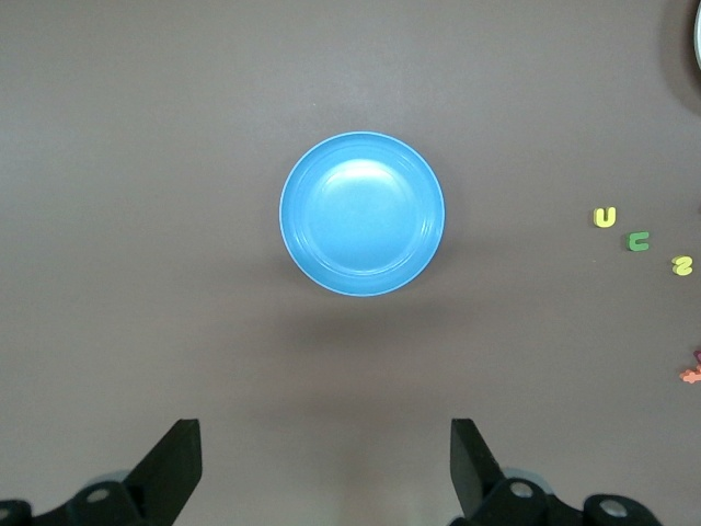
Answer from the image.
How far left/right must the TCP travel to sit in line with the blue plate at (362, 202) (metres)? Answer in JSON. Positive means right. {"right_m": 0.020}
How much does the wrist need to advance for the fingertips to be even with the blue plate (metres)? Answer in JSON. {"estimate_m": 0.369}
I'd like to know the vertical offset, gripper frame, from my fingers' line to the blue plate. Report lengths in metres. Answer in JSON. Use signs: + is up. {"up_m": 0.111}
